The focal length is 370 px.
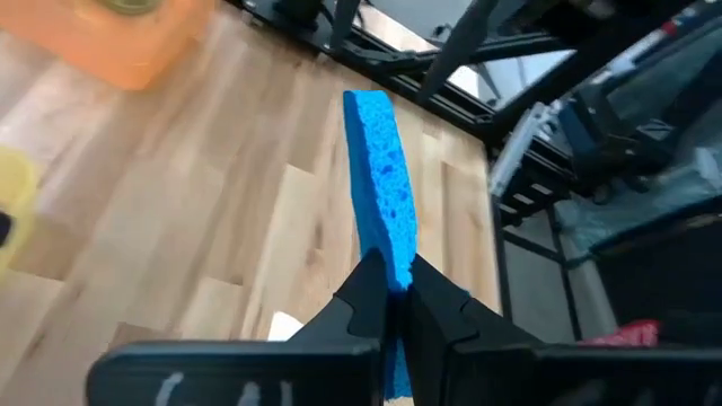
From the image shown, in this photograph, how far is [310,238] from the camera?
378mm

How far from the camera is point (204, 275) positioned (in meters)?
0.309

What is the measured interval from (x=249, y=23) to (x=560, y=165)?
59.2 centimetres

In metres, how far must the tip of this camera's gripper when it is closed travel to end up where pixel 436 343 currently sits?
0.044

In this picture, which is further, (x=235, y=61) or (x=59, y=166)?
(x=235, y=61)

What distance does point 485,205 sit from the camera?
1.832 feet

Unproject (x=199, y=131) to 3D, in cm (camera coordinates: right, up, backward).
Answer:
(-16.5, 7.5, -36.6)

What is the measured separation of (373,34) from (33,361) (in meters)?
0.570

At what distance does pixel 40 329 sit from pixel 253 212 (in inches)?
6.94

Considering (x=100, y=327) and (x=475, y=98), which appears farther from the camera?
(x=475, y=98)

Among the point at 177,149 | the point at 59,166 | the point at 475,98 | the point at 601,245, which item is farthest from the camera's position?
the point at 601,245

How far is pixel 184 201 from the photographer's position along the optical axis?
1.077ft

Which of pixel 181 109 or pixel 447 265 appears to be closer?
pixel 181 109

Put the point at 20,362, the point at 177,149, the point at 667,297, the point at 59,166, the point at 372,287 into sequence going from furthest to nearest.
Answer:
the point at 667,297, the point at 177,149, the point at 59,166, the point at 20,362, the point at 372,287

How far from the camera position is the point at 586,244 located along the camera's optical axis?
2091 mm

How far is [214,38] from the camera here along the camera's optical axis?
428mm

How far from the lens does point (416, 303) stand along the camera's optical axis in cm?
7.8

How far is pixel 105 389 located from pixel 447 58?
0.161 metres

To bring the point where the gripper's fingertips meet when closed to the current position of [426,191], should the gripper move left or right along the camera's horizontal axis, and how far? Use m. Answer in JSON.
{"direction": "right", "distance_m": 0.077}

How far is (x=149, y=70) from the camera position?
34.8 centimetres

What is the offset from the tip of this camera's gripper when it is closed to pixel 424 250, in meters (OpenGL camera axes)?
(0.066, -0.036, -0.342)

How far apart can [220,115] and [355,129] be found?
0.999 feet

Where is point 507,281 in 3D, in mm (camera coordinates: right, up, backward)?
(200, -105, -506)

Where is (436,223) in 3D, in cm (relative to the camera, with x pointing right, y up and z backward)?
(9.6, -2.3, -48.4)

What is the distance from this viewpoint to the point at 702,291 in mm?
1618

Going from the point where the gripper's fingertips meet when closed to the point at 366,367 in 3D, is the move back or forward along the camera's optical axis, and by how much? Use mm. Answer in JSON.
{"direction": "back", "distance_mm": 74}

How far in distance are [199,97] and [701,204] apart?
2.144 m
